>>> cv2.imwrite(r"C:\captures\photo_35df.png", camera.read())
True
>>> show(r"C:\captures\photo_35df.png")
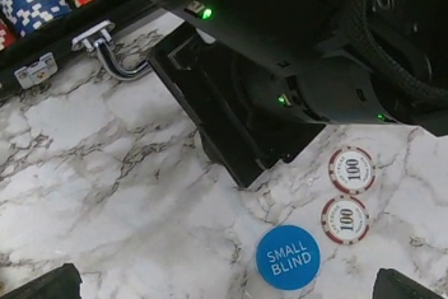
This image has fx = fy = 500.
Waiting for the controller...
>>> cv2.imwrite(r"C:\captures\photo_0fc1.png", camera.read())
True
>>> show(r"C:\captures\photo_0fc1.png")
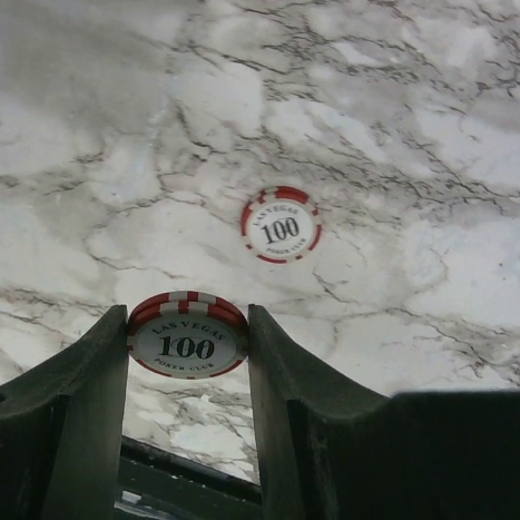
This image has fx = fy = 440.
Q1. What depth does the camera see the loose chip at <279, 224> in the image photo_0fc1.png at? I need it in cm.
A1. 21.9

